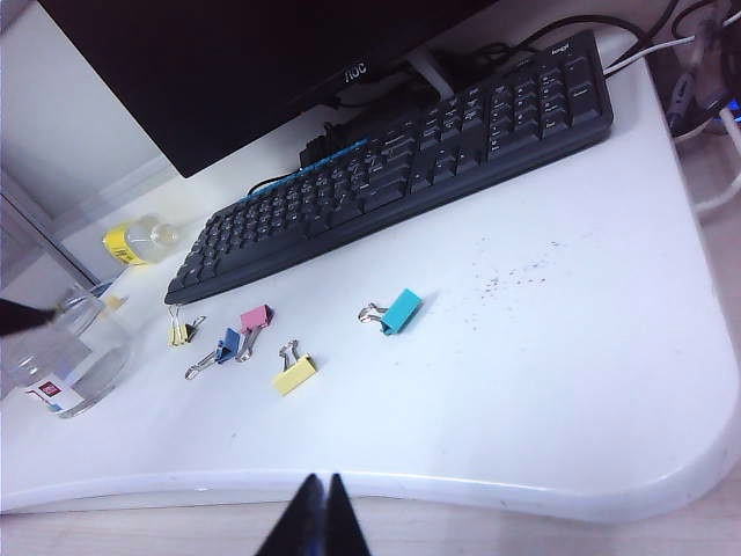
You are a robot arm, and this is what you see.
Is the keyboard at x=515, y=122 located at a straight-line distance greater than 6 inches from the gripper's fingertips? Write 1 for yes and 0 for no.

1

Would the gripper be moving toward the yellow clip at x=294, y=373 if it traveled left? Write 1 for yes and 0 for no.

1

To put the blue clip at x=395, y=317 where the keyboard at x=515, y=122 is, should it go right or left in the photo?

right

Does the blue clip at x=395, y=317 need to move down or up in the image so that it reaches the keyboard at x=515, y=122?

up

